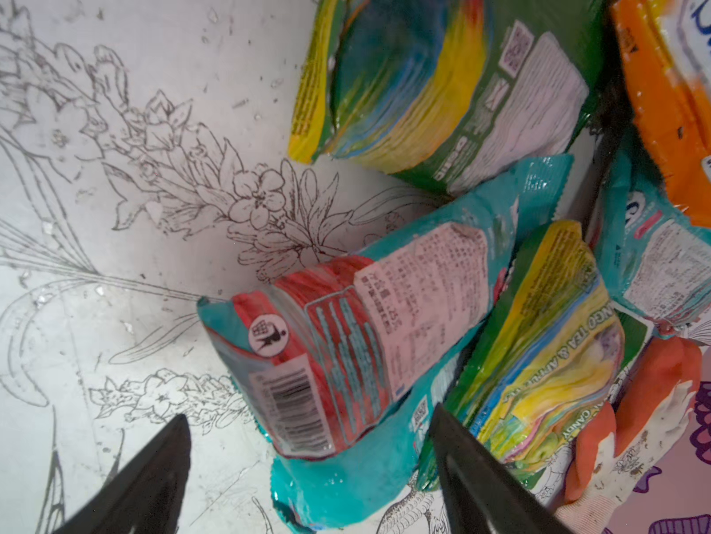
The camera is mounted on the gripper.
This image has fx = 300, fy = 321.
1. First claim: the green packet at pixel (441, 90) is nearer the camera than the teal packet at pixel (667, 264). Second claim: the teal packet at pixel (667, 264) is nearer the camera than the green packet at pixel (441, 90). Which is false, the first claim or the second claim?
The second claim
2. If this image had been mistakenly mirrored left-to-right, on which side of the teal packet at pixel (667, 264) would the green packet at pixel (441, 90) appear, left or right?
Right
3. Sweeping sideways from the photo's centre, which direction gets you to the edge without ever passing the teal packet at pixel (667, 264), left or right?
Left
